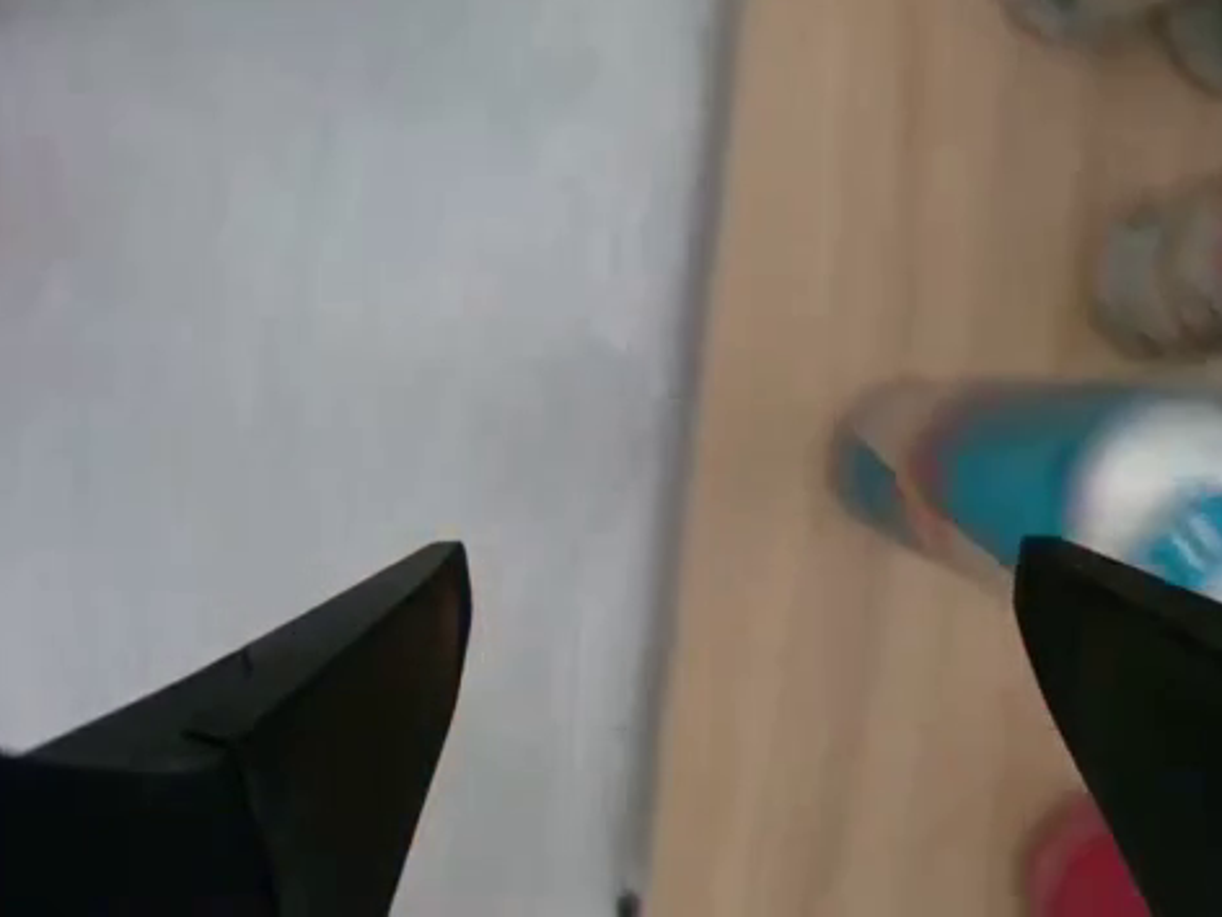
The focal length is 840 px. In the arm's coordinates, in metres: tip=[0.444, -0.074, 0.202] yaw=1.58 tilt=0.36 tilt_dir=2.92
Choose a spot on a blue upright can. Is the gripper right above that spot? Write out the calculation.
Blue upright can: pixel (1161, 516)
Spot straight below the gripper: (645, 498)
Gap right in the picture ≈ 0.080 m
Gap up in the picture ≈ 0.006 m (measured in the arm's xy plane; from this camera angle, the point appears below the landing spot)
Picture right, in the arm's axes = (cos(yaw), sin(yaw)) = (cos(1.58), sin(1.58)) = (-0.009, 1.000)
Picture up, in the arm's axes = (-sin(yaw), cos(yaw)) = (-1.000, -0.009)
Move = gap right * picture right + gap up * picture up = 0.080 * (-0.009, 1.000) + 0.006 * (-1.000, -0.009) = (-0.007, 0.080) m
Goal = tip + move = (0.444, -0.074) + (-0.007, 0.080) = (0.437, 0.006) m
Length of the move = sqrt((-0.007)^2 + 0.080^2) = 0.080 m
Lined up (within 0.02 m)? 0.080 >= 0.02, so no
